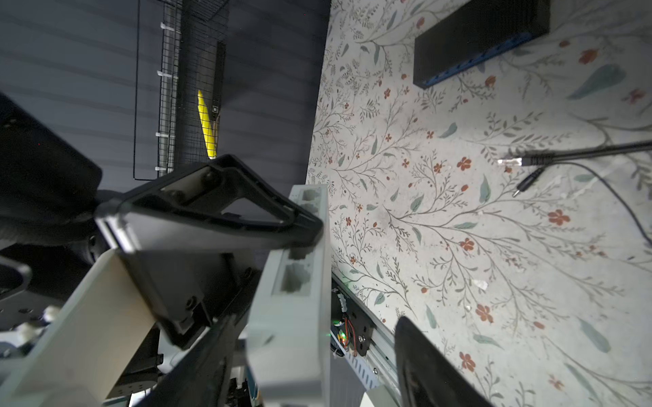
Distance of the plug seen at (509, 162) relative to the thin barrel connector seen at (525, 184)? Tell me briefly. Around 1.2 in.
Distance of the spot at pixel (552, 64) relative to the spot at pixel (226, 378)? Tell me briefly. Around 14.0 in.
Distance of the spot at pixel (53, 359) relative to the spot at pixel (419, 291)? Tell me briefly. Around 14.5 in.
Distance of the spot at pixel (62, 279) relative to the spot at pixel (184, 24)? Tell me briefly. Around 21.9 in.
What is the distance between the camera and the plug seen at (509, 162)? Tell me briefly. Depth: 9.8 in.
